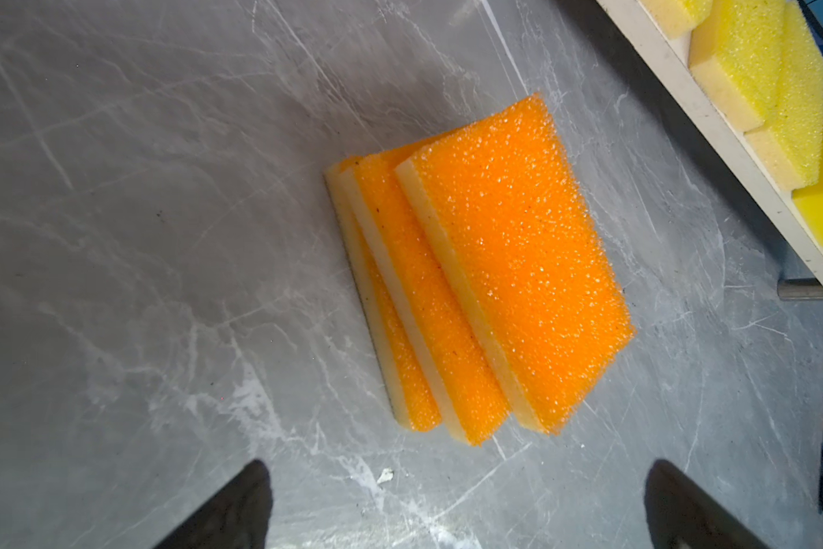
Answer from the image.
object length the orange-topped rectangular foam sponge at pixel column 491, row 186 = 11 centimetres
